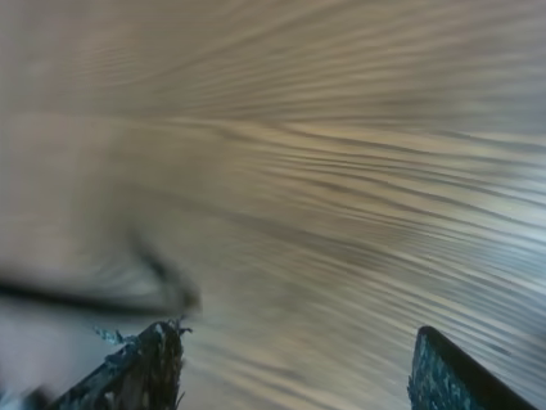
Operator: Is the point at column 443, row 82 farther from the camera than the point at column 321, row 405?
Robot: No
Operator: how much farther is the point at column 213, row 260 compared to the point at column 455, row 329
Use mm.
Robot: 144 millimeters
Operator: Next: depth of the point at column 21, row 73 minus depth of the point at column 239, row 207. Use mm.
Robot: 525 millimeters
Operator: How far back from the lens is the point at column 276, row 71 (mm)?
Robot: 321 millimeters
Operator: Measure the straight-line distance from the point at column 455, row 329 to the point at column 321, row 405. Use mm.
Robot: 101 millimeters
